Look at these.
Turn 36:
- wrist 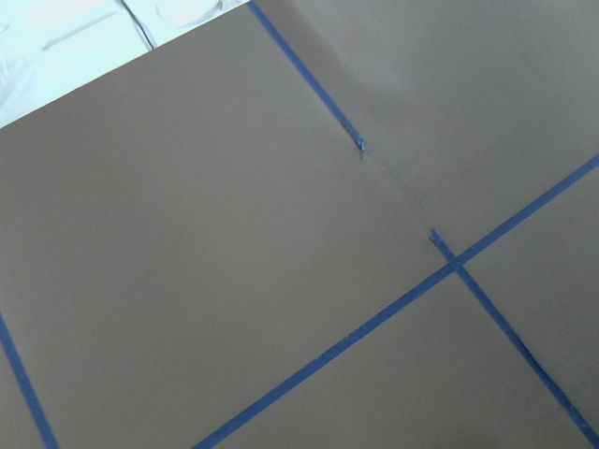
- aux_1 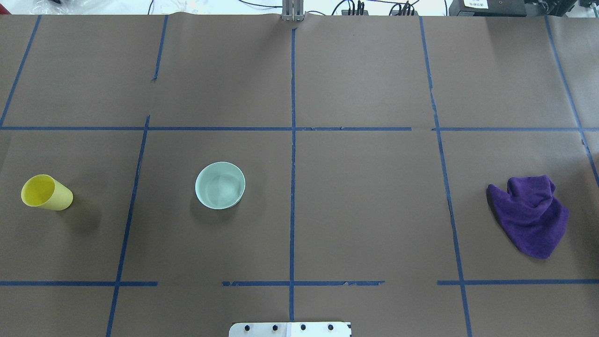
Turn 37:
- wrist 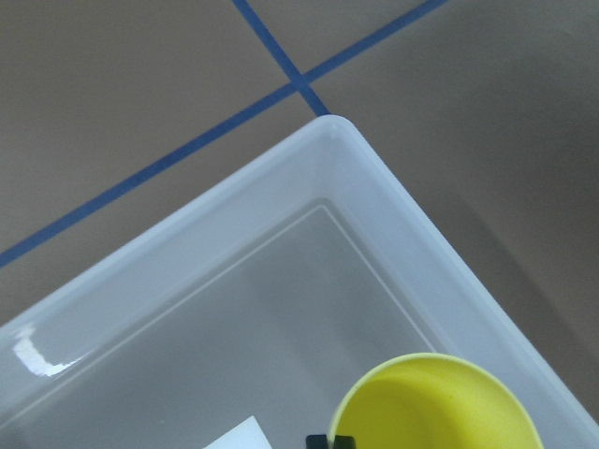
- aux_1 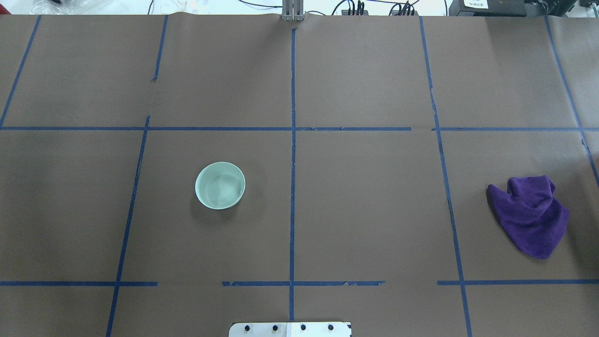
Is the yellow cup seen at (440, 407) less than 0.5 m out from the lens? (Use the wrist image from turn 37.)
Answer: yes
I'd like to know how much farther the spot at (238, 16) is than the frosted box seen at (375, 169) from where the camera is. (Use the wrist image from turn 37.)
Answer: 0.130 m
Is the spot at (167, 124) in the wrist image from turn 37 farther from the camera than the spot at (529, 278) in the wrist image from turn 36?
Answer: no
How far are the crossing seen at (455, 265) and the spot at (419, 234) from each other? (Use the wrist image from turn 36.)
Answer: 0.047 m
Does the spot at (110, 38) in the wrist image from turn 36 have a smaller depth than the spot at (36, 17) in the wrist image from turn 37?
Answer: no
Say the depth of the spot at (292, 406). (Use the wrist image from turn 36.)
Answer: 0.392 m
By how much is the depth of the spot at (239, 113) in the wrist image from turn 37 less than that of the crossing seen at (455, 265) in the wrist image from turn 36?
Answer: 0.102 m
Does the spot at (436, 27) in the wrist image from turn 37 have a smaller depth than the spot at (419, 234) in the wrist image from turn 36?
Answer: yes
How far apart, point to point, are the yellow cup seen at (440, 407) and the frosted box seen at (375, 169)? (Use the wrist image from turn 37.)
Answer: 0.126 m
